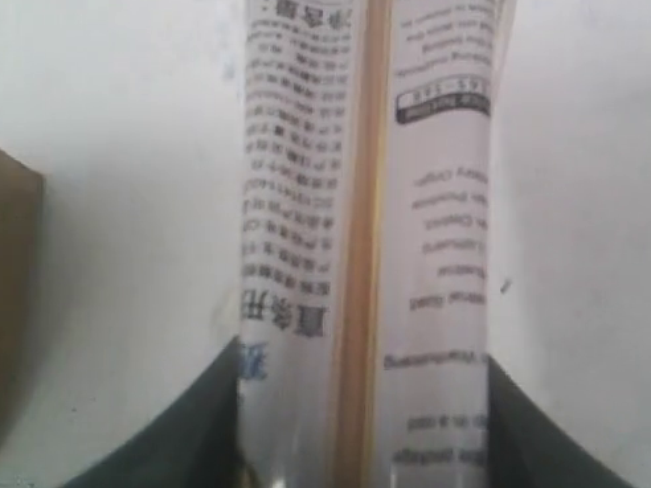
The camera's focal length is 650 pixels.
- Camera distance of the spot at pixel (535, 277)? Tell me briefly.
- 28.2 cm from the camera.
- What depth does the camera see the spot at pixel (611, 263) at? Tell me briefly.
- Estimated at 27.9 cm.
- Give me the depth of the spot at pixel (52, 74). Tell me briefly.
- Maybe 36.8 cm.
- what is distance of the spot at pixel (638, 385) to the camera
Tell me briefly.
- Close to 25.9 cm.
